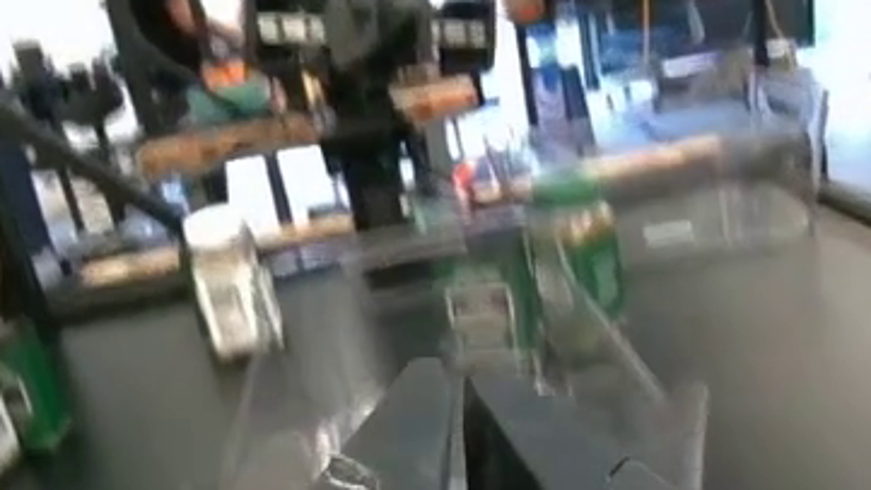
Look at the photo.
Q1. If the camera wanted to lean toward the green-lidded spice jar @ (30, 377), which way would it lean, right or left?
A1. left

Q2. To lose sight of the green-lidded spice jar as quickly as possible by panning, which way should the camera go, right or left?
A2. right

